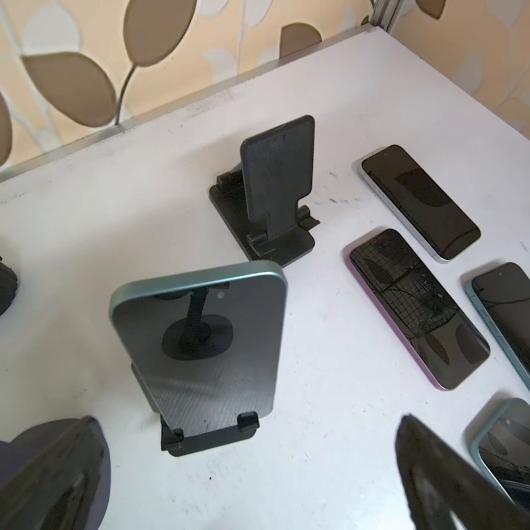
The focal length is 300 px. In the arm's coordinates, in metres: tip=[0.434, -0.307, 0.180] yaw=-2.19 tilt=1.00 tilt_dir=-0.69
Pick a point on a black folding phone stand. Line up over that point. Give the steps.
Black folding phone stand: at (256, 194)
Spot straight below the gripper: (228, 442)
Offset right in the picture ≈ 0.015 m
Offset up in the picture ≈ 0.164 m
Picture right, in the arm's axes = (cos(yaw), sin(yaw)) = (cos(-2.19), sin(-2.19)) = (-0.580, -0.814)
Picture up, in the arm's axes = (-sin(yaw), cos(yaw)) = (0.814, -0.580)
Move = offset right × picture right + offset up × picture up = 0.015 × (-0.580, -0.814) + 0.164 × (0.814, -0.580) = (0.125, -0.107) m
New position = tip + move = (0.434, -0.307) + (0.125, -0.107) = (0.559, -0.414) m
Distance to move = √(0.125² + (-0.107)²) = 0.165 m
Lined up before moving (within 0.02 m)? 0.165 ≥ 0.02, so no
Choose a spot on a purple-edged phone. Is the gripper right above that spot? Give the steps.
Purple-edged phone: at (426, 319)
Spot straight below the gripper: (228, 442)
Offset right in the picture ≈ 0.189 m
Offset up in the picture ≈ 0.095 m
Picture right, in the arm's axes = (cos(yaw), sin(yaw)) = (cos(-2.19), sin(-2.19)) = (-0.580, -0.814)
Picture up, in the arm's axes = (-sin(yaw), cos(yaw)) = (0.814, -0.580)
Move = offset right × picture right + offset up × picture up = 0.189 × (-0.580, -0.814) + 0.095 × (0.814, -0.580) = (-0.032, -0.209) m
New position = tip + move = (0.434, -0.307) + (-0.032, -0.209) = (0.402, -0.516) m
Distance to move = √((-0.032)² + (-0.209)²) = 0.211 m
Lined up (within 0.02 m)? 0.211 ≥ 0.02, so no
